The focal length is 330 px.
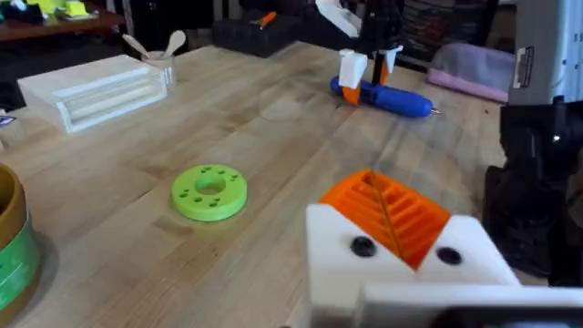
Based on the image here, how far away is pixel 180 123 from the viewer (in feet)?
1.81

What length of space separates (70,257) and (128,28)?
2.51m

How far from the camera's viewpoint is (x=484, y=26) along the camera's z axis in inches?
61.65

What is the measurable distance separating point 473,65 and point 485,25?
40.19 inches

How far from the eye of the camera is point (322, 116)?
2.040ft

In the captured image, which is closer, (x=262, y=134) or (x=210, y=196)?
(x=210, y=196)

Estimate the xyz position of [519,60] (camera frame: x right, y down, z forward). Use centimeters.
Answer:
(25.4, -11.8, 36.5)

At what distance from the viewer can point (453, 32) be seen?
163.1 centimetres

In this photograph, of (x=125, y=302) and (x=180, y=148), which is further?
(x=180, y=148)

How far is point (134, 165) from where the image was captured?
0.45m

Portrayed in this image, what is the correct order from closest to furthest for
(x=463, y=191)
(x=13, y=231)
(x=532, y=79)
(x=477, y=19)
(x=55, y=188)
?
(x=13, y=231) < (x=532, y=79) < (x=55, y=188) < (x=463, y=191) < (x=477, y=19)

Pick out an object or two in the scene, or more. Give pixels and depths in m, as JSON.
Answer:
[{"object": "lime-green round disc", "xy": [210, 192], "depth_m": 0.411}]

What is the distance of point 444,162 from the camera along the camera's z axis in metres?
0.53

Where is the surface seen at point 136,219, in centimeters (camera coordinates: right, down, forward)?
(-17.3, 5.8, 37.5)

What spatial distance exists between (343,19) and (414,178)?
0.34 m

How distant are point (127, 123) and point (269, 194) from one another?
0.917 feet

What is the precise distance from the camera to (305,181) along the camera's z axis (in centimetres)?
45.9

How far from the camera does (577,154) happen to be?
1.128 ft
